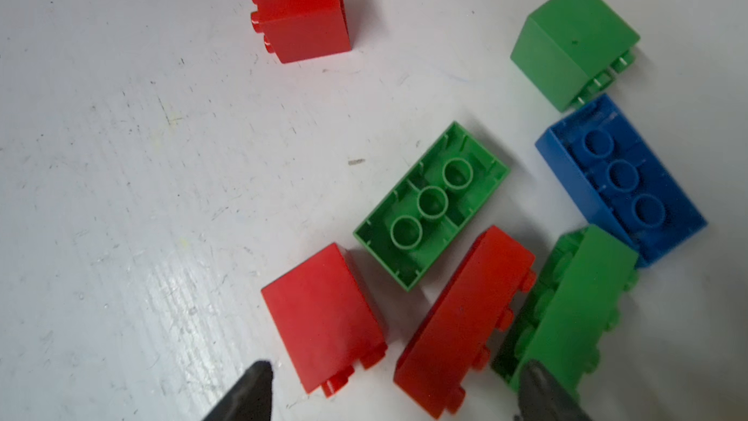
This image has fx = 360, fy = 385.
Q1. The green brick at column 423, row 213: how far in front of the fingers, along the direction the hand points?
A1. 6.6 cm

